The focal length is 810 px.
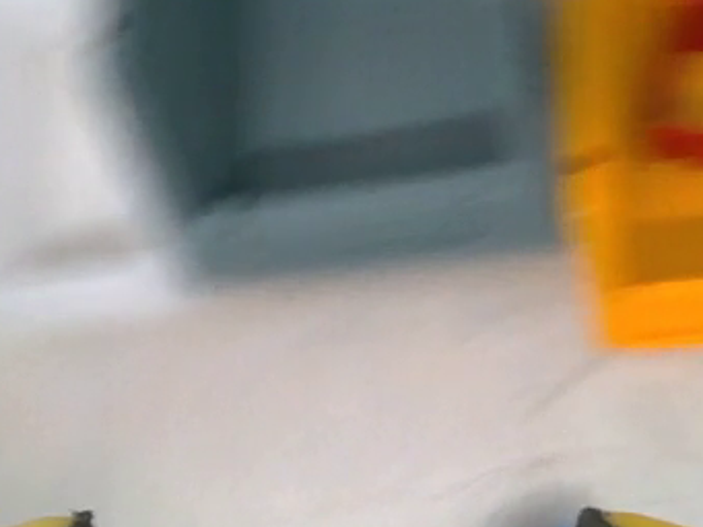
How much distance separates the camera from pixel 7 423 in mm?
406

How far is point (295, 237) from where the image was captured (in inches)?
12.21

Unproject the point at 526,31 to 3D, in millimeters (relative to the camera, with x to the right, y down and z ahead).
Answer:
(53, -71, 246)

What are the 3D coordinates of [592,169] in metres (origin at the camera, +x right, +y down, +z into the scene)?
(0.076, -0.030, 0.259)

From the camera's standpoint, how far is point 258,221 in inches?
12.27

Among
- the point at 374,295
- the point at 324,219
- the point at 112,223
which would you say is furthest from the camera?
the point at 112,223

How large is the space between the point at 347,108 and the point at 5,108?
0.600 feet

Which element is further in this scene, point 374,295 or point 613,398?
point 374,295

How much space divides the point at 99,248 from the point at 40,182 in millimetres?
55

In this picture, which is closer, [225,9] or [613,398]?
[613,398]

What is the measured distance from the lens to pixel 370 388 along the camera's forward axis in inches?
13.68

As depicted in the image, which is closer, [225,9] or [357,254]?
[357,254]

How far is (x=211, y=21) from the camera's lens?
0.360 m

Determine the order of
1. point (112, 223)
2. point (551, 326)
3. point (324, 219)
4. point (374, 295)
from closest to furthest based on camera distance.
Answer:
point (324, 219) → point (551, 326) → point (374, 295) → point (112, 223)

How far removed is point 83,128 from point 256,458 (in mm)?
199

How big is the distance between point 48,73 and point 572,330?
30.6 centimetres

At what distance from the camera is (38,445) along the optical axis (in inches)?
15.64

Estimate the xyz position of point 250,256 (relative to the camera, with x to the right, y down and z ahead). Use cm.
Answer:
(-4.0, -0.3, 31.8)

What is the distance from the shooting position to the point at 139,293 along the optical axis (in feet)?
1.126

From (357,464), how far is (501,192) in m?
0.135

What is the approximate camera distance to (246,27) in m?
0.396

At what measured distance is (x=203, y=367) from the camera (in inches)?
14.79

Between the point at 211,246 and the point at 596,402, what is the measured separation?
6.35 inches
